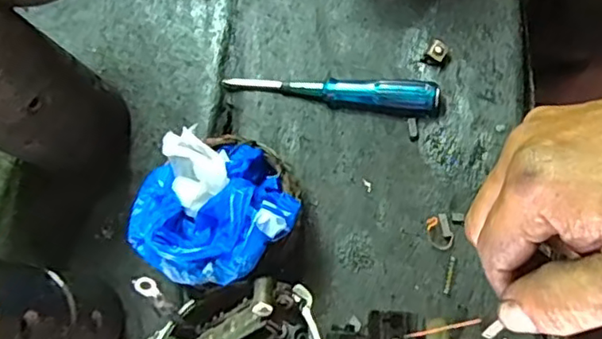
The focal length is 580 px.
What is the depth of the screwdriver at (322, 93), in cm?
53.6
